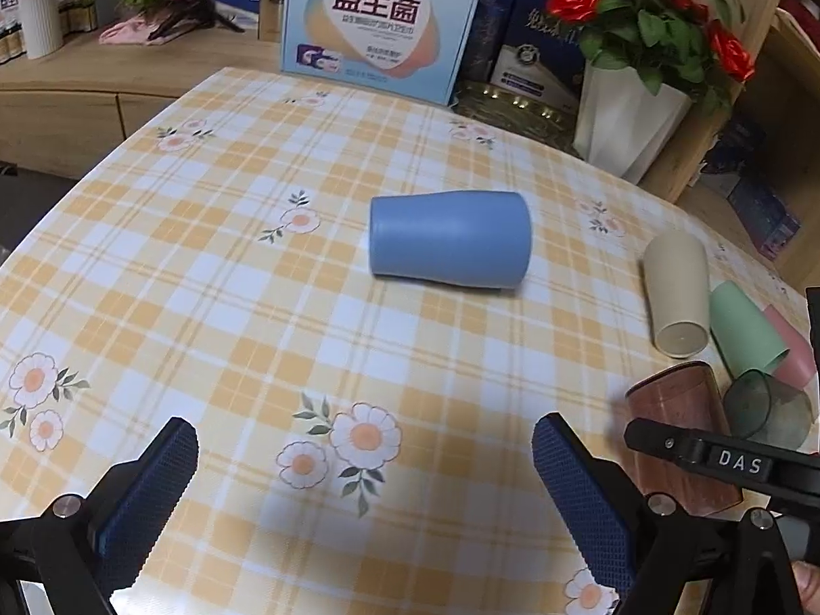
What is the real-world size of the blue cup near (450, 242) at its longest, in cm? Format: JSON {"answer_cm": 10.8}
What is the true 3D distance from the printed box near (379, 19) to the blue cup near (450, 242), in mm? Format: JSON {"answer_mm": 434}
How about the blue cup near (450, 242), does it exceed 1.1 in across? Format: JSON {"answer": true}
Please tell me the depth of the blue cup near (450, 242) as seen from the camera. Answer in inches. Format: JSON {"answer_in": 10.3}
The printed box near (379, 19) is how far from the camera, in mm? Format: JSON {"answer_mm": 498}
